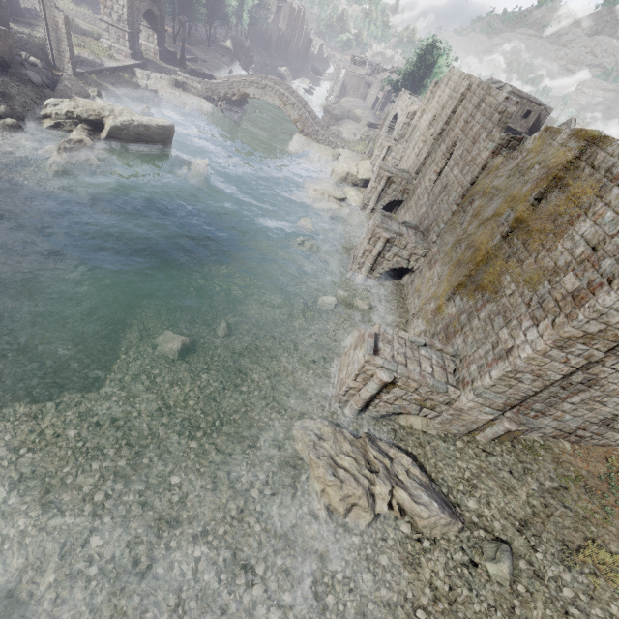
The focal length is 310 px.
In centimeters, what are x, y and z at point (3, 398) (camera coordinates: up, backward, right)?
(-258, -894, -884)

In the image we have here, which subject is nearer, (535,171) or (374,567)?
(374,567)

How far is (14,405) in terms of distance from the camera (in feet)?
29.2

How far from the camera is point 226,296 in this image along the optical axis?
15281 mm

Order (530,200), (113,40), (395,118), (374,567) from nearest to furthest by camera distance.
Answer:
(374,567) < (530,200) < (113,40) < (395,118)

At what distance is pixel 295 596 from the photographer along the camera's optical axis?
733 centimetres

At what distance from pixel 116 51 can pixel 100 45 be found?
268 centimetres

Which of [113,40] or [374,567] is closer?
[374,567]

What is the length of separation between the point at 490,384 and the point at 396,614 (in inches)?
245

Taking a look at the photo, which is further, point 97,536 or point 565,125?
point 565,125

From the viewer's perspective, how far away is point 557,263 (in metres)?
8.62

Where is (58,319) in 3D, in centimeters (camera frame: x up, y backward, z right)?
(-38, -1152, -934)

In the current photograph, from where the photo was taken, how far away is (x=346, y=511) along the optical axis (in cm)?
848

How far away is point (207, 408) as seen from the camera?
10531 mm

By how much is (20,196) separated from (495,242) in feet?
69.4

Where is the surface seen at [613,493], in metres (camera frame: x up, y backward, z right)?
(-5.54, -9.31, 9.15)

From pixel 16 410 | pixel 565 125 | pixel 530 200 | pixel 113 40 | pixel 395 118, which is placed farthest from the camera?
pixel 565 125

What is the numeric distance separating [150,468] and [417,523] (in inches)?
299

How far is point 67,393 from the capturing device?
9633 millimetres

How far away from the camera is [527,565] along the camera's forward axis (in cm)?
819

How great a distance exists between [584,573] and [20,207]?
80.7 ft

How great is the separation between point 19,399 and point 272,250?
1361cm

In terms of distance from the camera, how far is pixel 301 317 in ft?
50.1
